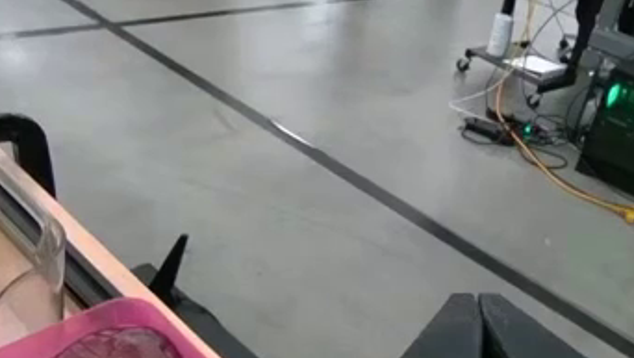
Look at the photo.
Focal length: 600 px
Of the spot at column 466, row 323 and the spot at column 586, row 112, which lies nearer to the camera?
spot at column 466, row 323
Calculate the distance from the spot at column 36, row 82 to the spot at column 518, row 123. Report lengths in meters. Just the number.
2.18
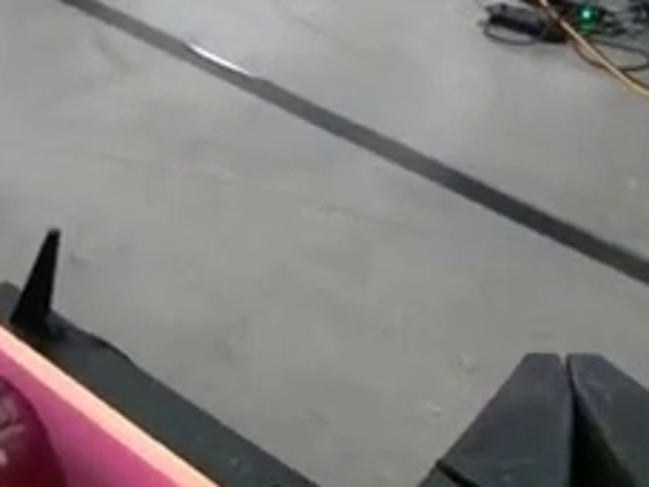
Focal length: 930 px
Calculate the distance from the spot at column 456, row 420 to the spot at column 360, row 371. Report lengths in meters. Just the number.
0.20
